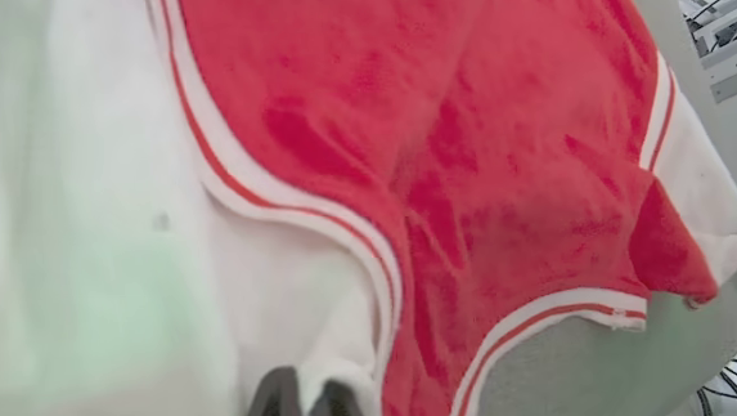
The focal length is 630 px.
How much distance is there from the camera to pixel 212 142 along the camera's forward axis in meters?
0.14

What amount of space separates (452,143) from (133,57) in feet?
0.36

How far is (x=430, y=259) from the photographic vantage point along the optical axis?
0.18 metres

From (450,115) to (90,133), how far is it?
123 mm

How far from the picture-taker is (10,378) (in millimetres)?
99

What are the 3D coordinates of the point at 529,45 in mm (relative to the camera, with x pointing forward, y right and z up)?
(258, 60, 61)

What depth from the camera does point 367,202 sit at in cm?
15.6

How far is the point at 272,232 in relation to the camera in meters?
0.14

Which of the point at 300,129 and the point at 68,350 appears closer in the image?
the point at 68,350

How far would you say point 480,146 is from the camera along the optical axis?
0.21 metres

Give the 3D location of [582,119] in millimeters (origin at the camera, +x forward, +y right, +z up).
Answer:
(272, 85, 35)

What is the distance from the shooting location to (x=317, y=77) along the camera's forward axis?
0.552ft

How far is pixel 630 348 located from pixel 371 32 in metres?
0.21

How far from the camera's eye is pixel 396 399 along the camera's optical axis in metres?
0.17

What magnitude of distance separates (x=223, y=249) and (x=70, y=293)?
0.116 feet

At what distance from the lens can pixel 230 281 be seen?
0.427ft

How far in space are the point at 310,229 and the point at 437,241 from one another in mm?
55

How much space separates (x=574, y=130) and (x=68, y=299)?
0.21m

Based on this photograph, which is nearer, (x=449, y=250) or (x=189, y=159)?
(x=189, y=159)

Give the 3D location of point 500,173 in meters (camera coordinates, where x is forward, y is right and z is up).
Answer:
(0.217, 0.043, 0.011)
